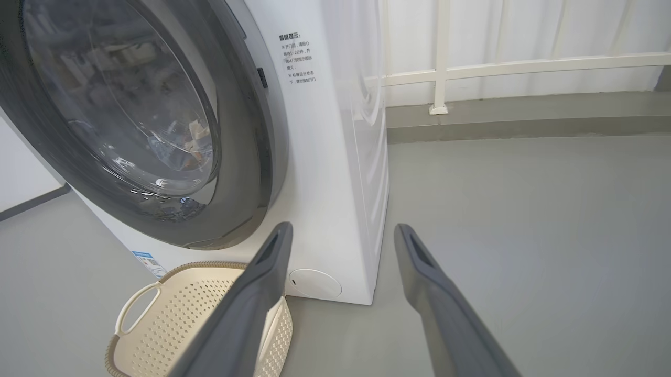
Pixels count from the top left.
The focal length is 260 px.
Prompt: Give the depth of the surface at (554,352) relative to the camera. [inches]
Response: Around 14.6 inches.

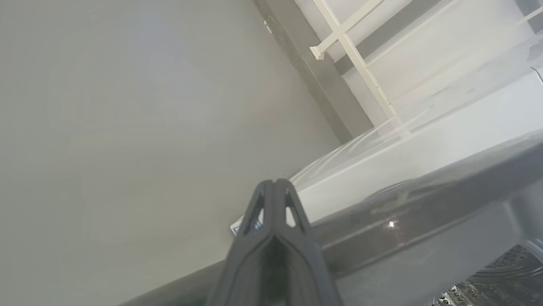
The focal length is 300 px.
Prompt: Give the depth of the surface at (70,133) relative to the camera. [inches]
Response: Around 23.6 inches.

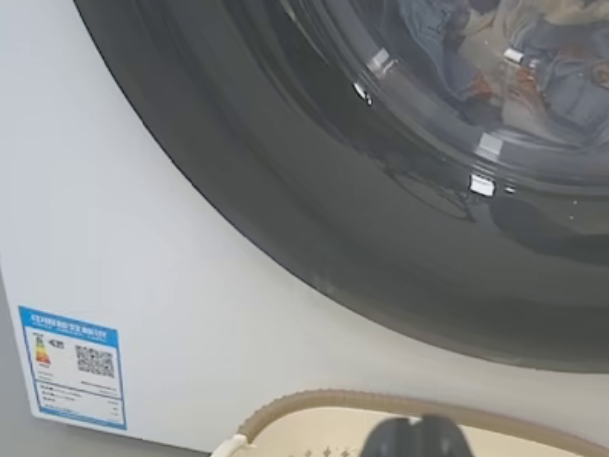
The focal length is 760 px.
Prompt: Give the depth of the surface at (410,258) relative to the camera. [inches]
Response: Around 14.8 inches.

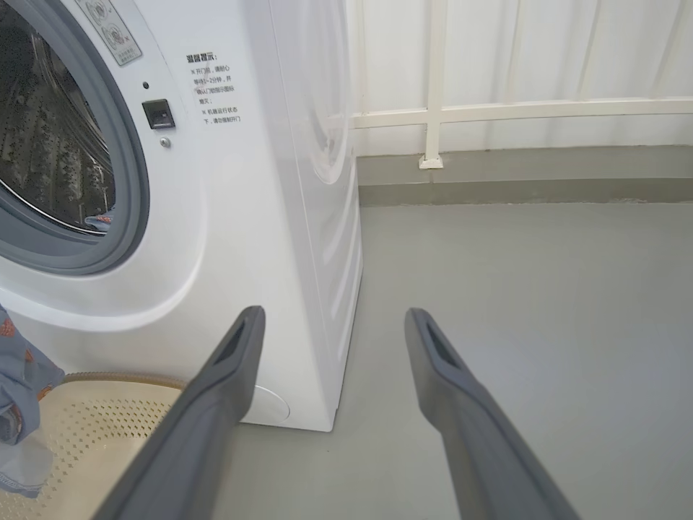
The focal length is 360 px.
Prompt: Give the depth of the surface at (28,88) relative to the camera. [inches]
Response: Around 19.6 inches.

